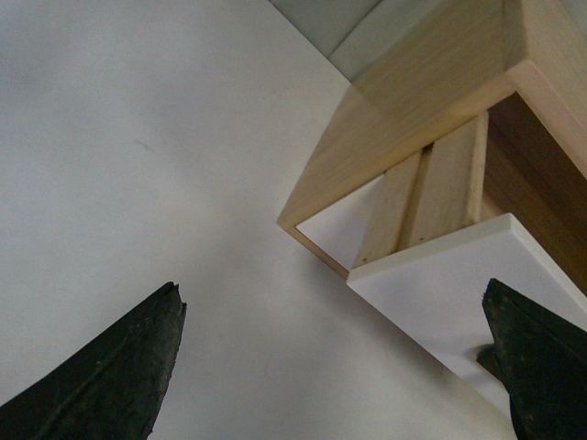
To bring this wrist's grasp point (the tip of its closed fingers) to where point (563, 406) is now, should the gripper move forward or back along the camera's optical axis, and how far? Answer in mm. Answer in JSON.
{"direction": "back", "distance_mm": 29}

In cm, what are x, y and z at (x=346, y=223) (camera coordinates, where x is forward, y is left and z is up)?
(27.9, -4.0, 0.2)

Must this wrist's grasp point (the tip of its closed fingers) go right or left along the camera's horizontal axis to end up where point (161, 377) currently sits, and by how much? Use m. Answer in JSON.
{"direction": "left", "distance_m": 0.042}

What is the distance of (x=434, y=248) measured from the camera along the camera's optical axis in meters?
0.14

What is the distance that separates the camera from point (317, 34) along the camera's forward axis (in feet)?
1.49

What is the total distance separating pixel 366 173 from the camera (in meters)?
0.24

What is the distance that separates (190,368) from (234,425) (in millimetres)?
46

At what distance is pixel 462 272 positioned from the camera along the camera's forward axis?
0.459ft

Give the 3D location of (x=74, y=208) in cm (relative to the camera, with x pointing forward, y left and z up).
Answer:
(22.5, 13.6, 1.1)

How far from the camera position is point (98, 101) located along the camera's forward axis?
0.26 m

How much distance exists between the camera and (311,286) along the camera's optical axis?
314mm

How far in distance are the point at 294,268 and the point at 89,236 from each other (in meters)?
0.16

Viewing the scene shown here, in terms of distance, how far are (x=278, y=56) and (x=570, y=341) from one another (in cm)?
41.3

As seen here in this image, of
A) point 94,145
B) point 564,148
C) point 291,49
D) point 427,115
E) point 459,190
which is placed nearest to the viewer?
point 459,190

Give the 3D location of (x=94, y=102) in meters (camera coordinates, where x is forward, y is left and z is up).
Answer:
(0.261, 0.143, 0.089)

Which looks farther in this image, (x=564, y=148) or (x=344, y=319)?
(x=344, y=319)

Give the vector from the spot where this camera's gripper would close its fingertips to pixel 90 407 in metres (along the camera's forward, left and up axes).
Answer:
(-0.040, 0.045, -0.013)

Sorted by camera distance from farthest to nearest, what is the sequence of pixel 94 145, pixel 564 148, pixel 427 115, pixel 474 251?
pixel 94 145
pixel 427 115
pixel 564 148
pixel 474 251

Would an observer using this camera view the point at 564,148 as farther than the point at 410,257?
Yes

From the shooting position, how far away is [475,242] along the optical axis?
0.13 metres

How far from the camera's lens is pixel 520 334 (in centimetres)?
8.4

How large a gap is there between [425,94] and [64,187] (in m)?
0.23

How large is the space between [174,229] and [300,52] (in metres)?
0.30

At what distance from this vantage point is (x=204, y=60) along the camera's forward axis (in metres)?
0.35

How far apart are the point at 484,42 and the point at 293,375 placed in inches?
9.91

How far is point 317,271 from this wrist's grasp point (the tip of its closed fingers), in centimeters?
22.4

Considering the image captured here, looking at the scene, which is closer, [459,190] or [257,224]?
[459,190]
